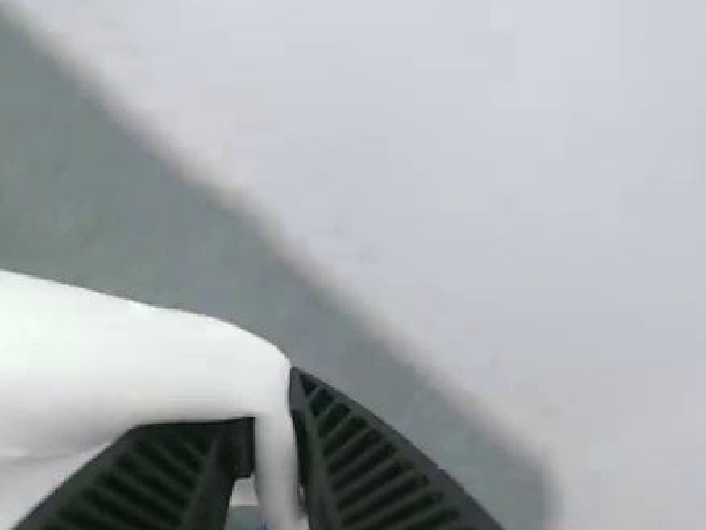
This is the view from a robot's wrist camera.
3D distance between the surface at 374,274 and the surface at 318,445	18.7 inches
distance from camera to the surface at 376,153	20.2 inches
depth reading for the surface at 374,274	23.0 inches
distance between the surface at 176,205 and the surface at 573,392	14.4 inches
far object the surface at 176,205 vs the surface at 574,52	The surface at 176,205
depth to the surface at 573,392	24.7 inches
